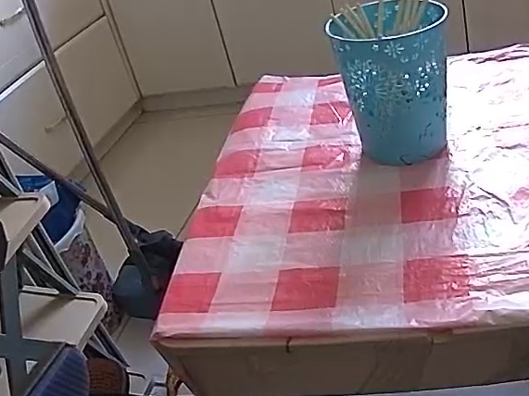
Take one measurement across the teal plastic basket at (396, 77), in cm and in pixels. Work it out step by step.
Actual size: about 10.6 cm
Edge pixels: (348, 95), (445, 77)
Size in pixels = sqrt((445 - 348)^2 + (95 - 77)^2) = 99 px
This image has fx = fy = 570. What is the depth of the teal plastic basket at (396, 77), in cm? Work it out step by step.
Distance from the camera = focal length * actual size / size in pixels = 570 * 10.6 / 99 = 61.0 cm
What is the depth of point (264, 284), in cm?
51.5
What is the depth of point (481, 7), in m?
1.482
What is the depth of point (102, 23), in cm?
169.9
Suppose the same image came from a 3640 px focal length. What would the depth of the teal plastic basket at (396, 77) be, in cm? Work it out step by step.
Distance from the camera = focal length * actual size / size in pixels = 3640 * 10.6 / 99 = 389.7 cm
